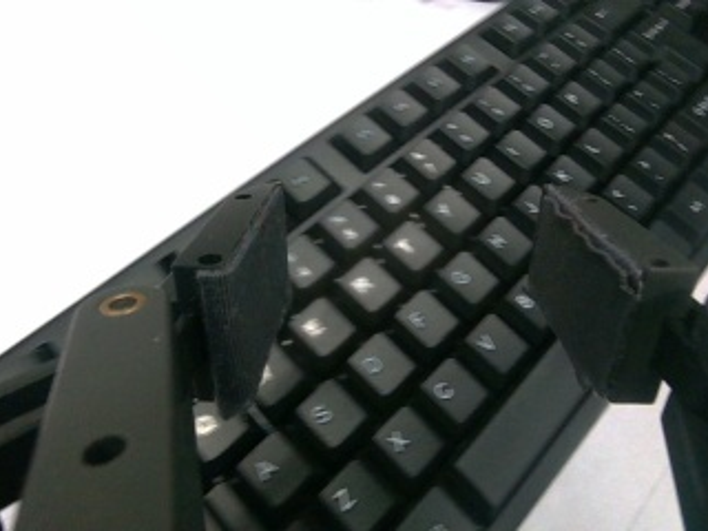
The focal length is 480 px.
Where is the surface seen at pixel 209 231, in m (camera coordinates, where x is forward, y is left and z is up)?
(0.089, 0.026, 0.006)

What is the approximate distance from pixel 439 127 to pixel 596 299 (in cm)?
10.7

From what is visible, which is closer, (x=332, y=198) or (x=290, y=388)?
(x=290, y=388)

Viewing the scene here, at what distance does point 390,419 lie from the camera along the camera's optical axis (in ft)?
0.416

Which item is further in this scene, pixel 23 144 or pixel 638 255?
pixel 23 144

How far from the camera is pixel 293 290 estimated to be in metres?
0.141

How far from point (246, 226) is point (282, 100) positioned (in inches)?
4.99

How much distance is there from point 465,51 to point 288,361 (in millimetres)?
138

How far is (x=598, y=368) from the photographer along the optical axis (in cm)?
8.2

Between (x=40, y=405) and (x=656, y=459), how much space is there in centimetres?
16.0

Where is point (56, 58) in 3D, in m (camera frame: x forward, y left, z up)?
(0.206, 0.124, 0.087)

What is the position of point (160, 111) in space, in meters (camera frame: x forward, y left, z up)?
(0.195, 0.077, 0.061)

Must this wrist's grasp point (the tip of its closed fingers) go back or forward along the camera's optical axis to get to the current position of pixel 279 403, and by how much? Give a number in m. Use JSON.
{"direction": "forward", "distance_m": 0.020}

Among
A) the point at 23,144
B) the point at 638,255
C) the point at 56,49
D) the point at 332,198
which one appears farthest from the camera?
the point at 56,49

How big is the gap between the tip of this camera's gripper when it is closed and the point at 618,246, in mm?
45

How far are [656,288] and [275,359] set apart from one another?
0.306 feet

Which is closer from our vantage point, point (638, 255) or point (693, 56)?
point (638, 255)

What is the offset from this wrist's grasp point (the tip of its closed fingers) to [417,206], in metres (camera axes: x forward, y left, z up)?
(0.051, -0.011, 0.015)

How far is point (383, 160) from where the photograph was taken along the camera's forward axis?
16.8 centimetres

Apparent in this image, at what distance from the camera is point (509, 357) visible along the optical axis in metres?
0.135

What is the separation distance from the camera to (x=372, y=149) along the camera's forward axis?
16.3cm

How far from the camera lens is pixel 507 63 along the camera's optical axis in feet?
0.625

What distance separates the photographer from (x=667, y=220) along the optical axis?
6.25 inches

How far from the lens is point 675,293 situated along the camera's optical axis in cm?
7.3

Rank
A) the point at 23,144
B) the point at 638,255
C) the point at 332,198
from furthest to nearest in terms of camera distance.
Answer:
the point at 23,144, the point at 332,198, the point at 638,255

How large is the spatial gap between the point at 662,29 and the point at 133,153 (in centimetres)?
22.5

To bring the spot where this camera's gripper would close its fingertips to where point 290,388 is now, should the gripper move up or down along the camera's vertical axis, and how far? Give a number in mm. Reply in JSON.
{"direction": "down", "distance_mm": 37}
